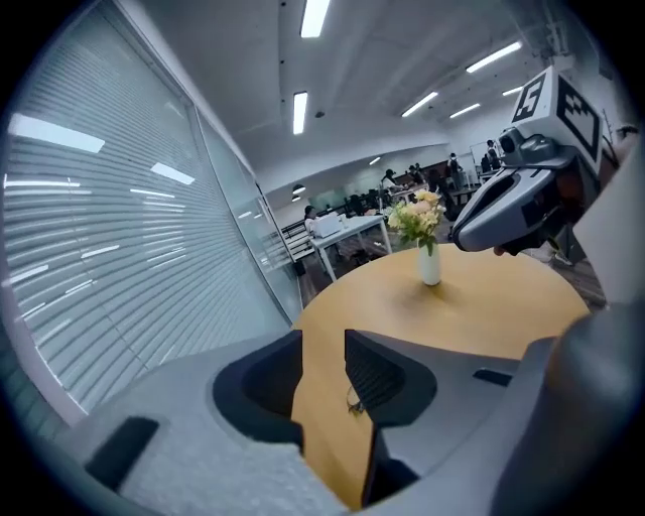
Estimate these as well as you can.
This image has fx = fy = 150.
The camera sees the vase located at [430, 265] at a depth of 453 millimetres.
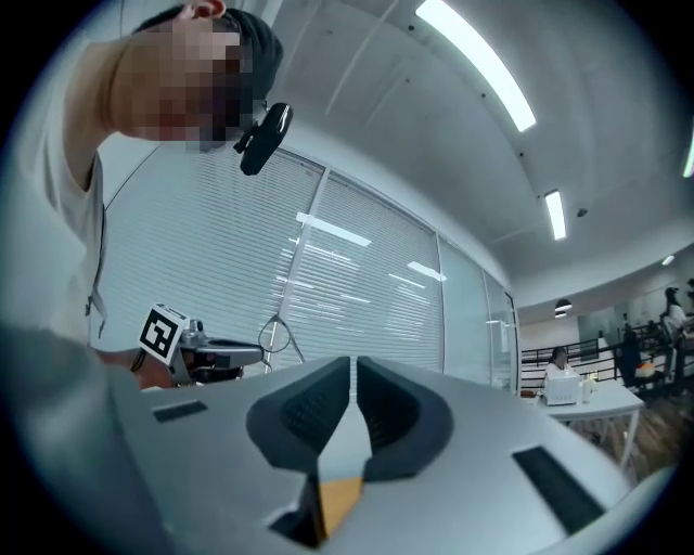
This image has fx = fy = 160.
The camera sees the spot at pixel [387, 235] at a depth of 1085 millimetres.
